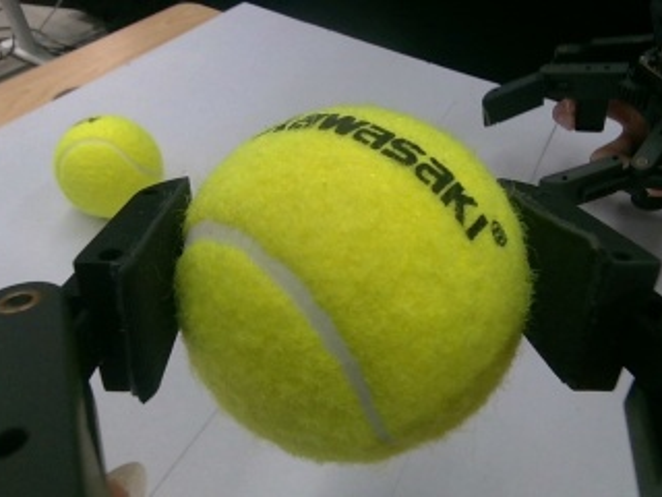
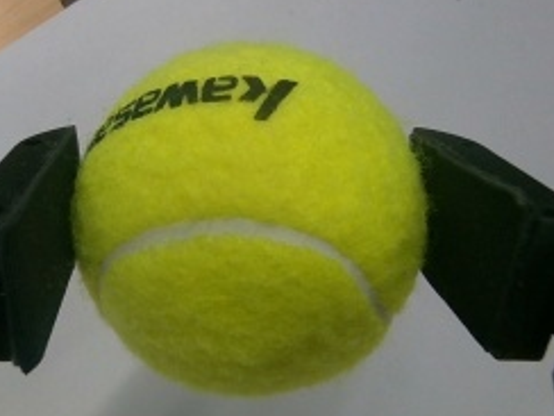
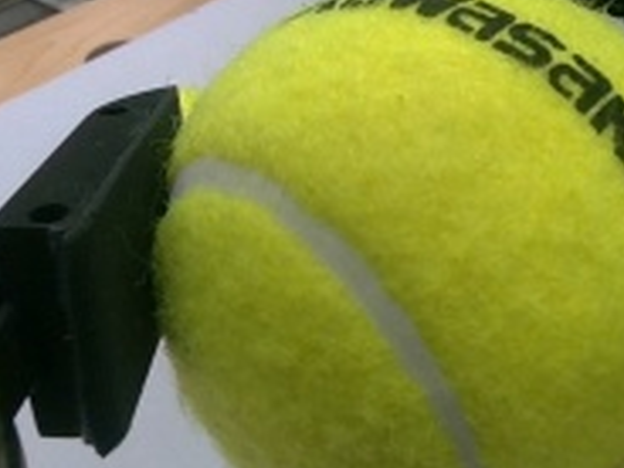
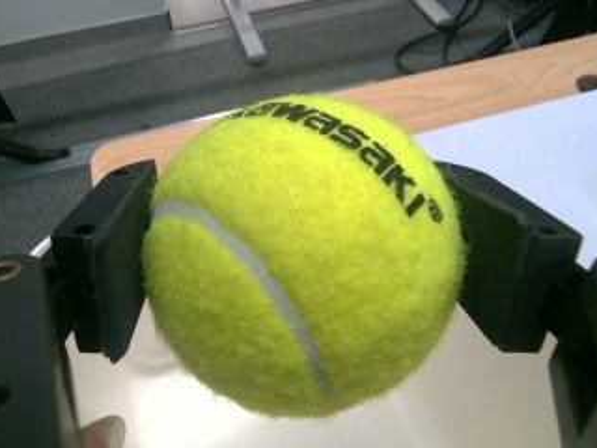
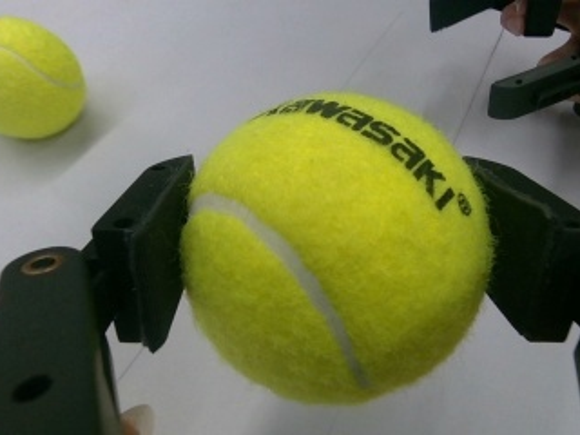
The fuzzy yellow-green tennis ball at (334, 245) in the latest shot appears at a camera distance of 2.2 in.
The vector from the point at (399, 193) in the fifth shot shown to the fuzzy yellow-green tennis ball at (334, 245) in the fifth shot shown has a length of 0.5 in.
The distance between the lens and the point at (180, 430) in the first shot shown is 8.5 in.
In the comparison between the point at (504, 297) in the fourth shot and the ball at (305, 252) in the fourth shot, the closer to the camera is the ball at (305, 252) in the fourth shot.
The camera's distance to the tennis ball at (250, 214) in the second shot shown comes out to 2.4 in.
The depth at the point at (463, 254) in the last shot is 2.4 in.
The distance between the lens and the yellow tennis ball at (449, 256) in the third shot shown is 2.1 in.
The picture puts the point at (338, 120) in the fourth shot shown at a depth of 2.5 in.
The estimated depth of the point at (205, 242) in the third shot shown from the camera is 2.6 in.
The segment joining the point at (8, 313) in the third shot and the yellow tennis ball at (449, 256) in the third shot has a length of 1.9 in.
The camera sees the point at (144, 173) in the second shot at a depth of 2.5 in.
